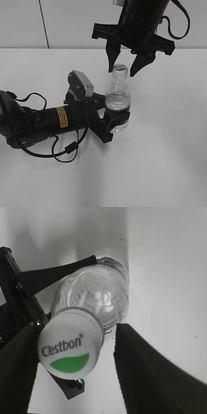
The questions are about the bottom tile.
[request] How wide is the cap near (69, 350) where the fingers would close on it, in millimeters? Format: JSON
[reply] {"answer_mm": 32}
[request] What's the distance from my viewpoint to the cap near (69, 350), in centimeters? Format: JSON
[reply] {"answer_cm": 11.7}
